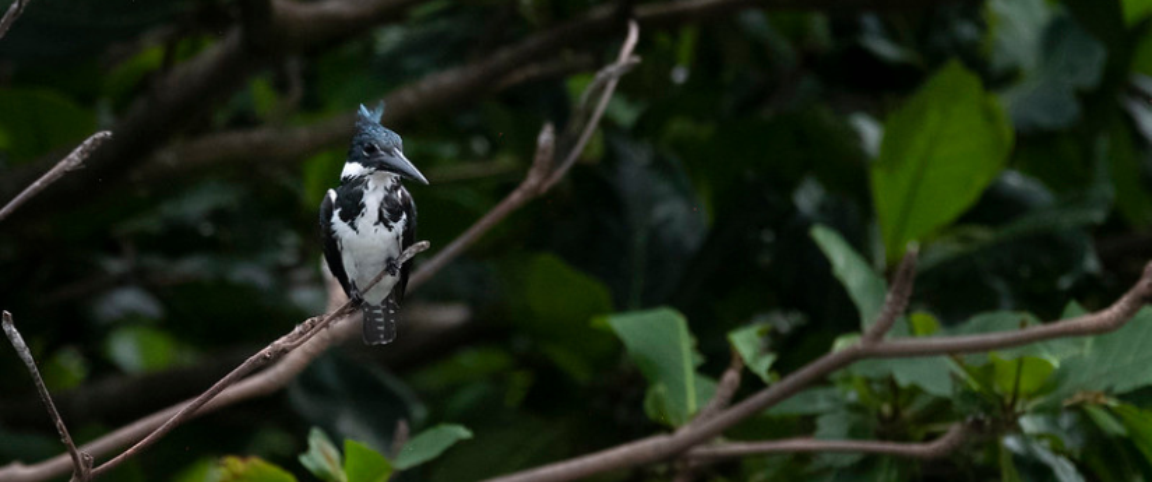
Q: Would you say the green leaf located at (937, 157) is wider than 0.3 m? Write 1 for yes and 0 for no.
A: 0
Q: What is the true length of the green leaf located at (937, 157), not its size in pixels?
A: about 0.20 m
